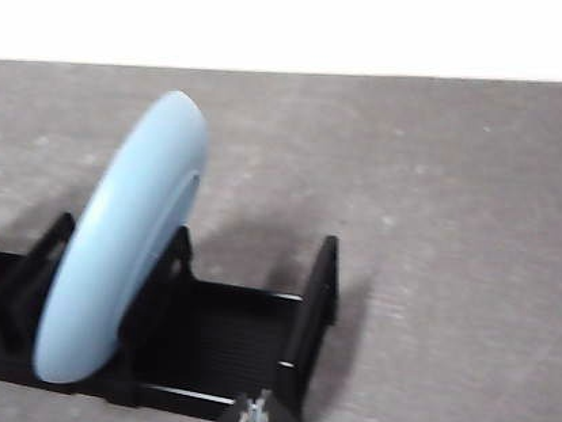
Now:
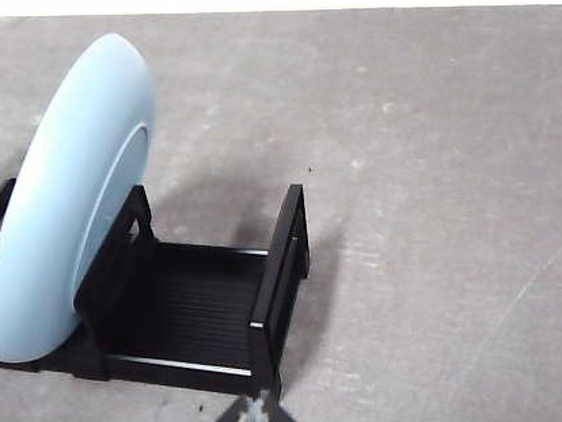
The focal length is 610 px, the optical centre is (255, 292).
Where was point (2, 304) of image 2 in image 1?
[53, 325]
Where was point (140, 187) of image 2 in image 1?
[184, 228]
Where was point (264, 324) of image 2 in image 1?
[293, 364]
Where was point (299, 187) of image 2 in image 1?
[333, 238]
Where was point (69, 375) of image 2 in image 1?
[102, 399]
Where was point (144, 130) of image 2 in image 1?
[197, 178]
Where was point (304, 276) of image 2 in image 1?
[332, 322]
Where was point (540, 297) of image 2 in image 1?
[560, 360]
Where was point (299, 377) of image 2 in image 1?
[320, 419]
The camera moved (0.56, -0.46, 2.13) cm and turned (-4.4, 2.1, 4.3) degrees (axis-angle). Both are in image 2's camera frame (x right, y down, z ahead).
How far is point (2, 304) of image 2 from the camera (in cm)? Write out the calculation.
Same point in image 1: (53, 325)
Lens distortion: small
With the camera's turn undone = (53, 325) rotated by (4.4, -2.1, -4.3) degrees = (30, 294)
Parallax in x = 30 - 2 = 28 px
Pixels from centre = 30 - 255 = -225 px
Depth = (focal length * move right - pixels from centre * move ahead) / parallax = (610 * 0.56 - (-225) * 2.13) / 28 = (341.6 - (-479.25)) / 28 = 820.85 / 28 = 29.3 cm
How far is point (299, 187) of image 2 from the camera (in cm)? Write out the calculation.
Same point in image 1: (333, 238)
Lens distortion: small
With the camera's turn undone = (333, 238) rotated by (4.4, -2.1, -4.3) degrees = (305, 186)
Parallax in x = 305 - 299 = 6 px, too small to triangulate
Estimated depth ≈ 38.8 cm
